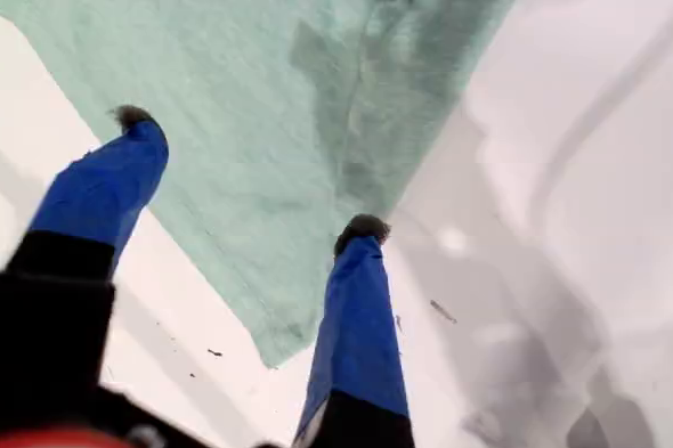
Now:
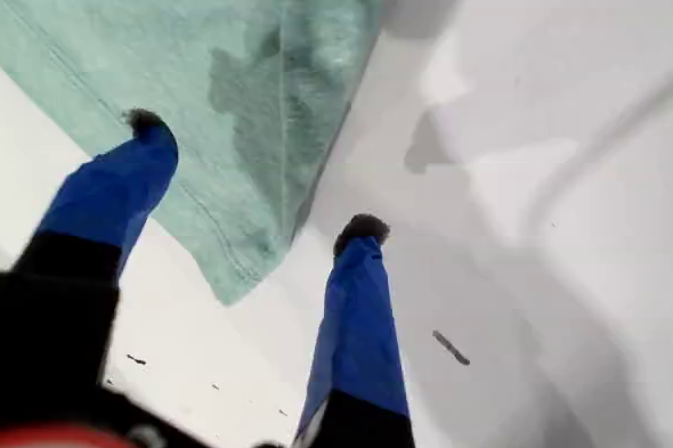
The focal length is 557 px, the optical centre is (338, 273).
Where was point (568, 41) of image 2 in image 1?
[514, 66]
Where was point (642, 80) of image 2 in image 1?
[561, 87]
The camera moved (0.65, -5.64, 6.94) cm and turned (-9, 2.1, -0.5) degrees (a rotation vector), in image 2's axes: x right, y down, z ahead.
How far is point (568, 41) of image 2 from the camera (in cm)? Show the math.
In image 1: (514, 66)
Lens distortion: small
Without the rotation = (514, 66) rotated by (9, -2.1, 0.5) degrees = (506, -36)
Shift in y = -36 − 41 = -77 px
Pixels from centre = -36 − 273 = -309 px
Depth = (focal length × move down − pixels from centre × move ahead) ÷ shift = (557 × (-5.64) − (-309) × 6.94) ÷ (-77) = (-3141.48 − (-2144.46)) ÷ (-77) = -997.02 ÷ (-77) = 12.9 cm
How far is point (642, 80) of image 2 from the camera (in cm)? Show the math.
In image 1: (561, 87)
Lens distortion: small
Without the rotation = (561, 87) rotated by (9, -2.1, 0.5) degrees = (554, -11)
Shift in y = -11 − 80 = -91 px
Pixels from centre = -11 − 273 = -284 px
Depth = (focal length × move down − pixels from centre × move ahead) ÷ shift = (557 × (-5.64) − (-284) × 6.94) ÷ (-91) = (-3141.48 − (-1970.96)) ÷ (-91) = -1170.52 ÷ (-91) = 12.9 cm
